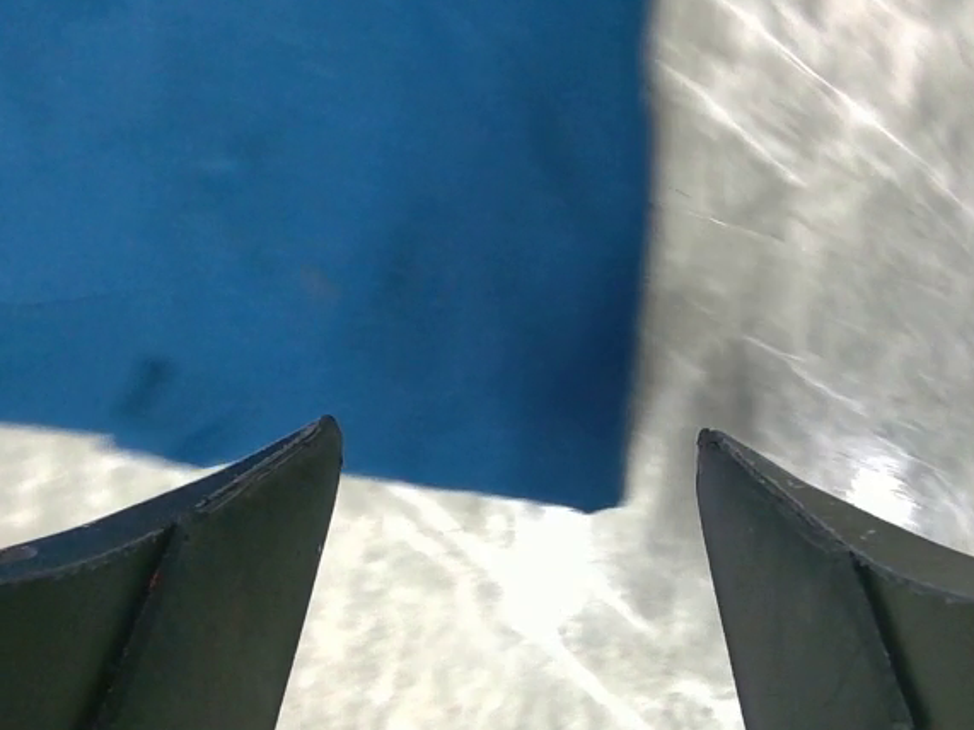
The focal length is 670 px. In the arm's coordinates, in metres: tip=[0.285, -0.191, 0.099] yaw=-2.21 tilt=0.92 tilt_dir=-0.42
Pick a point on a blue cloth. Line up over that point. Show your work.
Blue cloth: at (331, 181)
Spot straight below the gripper: (599, 417)
Gap right in the picture ~ -0.107 m
Gap up in the picture ~ 0.090 m
Picture right, in the arm's axes = (cos(yaw), sin(yaw)) = (cos(-2.21), sin(-2.21)) = (-0.597, -0.803)
Picture up, in the arm's axes = (-sin(yaw), cos(yaw)) = (0.803, -0.597)
Move = gap right * picture right + gap up * picture up = -0.107 * (-0.597, -0.803) + 0.090 * (0.803, -0.597) = (0.136, 0.032) m
Goal = tip + move = (0.285, -0.191) + (0.136, 0.032) = (0.421, -0.159) m
Distance to move = sqrt(0.136**2 + 0.032**2) = 0.140 m
Already lined up (within 0.02 m)? 0.140 >= 0.02, so no
